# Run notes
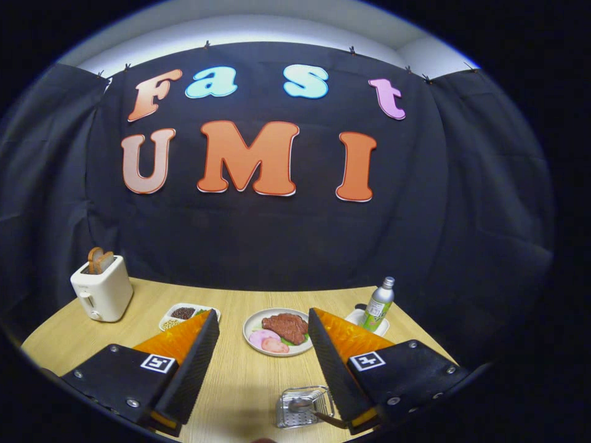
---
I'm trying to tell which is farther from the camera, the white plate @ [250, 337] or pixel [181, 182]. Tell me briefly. I think pixel [181, 182].
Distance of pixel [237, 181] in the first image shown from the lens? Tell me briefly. Its depth is about 72.7 cm.
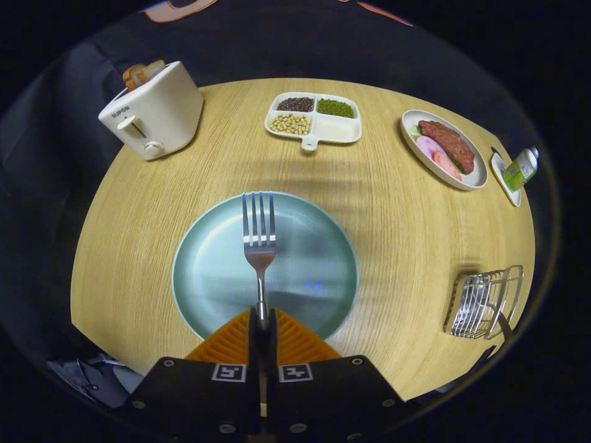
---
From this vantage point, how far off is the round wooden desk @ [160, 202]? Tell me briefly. The depth is 27.4 cm.
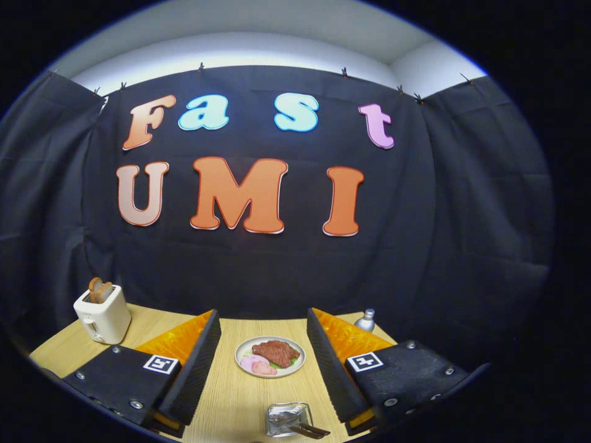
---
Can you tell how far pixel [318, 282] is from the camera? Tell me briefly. Somewhere near 85.2 cm.
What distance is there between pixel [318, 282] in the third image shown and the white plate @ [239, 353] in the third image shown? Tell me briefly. I'd say 48.9 cm.
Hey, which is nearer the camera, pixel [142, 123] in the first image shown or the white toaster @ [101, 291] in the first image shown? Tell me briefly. the white toaster @ [101, 291] in the first image shown
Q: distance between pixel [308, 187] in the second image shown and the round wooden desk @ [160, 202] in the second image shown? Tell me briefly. I get 23.5 cm.
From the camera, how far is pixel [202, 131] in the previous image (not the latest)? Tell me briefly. Maybe 34.2 cm.
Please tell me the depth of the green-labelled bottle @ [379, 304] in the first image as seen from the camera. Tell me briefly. 46.6 cm, roughly.
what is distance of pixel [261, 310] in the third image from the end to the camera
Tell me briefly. 59.7 cm.
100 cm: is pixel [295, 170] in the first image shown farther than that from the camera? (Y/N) N.
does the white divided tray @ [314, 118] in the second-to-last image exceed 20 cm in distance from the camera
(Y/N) Y.
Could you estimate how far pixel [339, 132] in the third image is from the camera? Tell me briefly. Maybe 80.0 cm.
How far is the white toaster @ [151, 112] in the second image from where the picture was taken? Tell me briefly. 20.2 cm, roughly.
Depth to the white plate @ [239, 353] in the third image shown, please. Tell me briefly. 46.5 cm from the camera.
